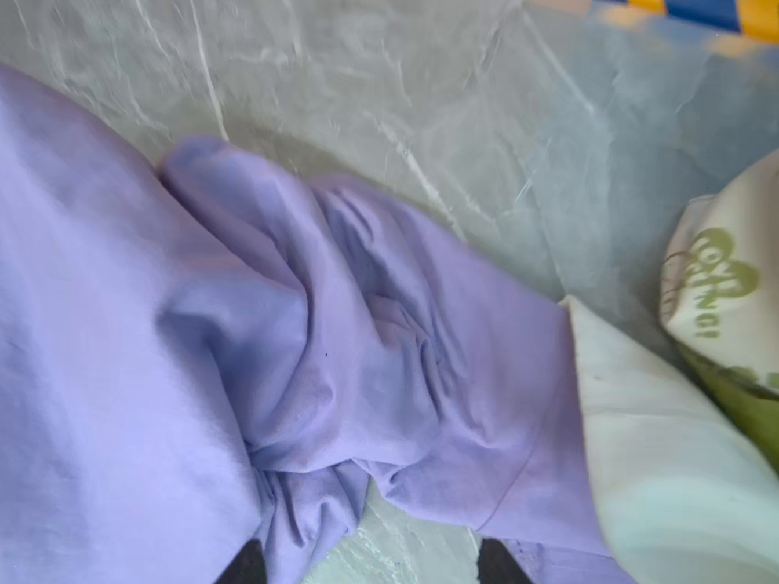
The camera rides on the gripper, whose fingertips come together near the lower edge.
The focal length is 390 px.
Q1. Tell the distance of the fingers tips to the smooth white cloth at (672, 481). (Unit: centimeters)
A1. Around 11.7 cm, I'd say.

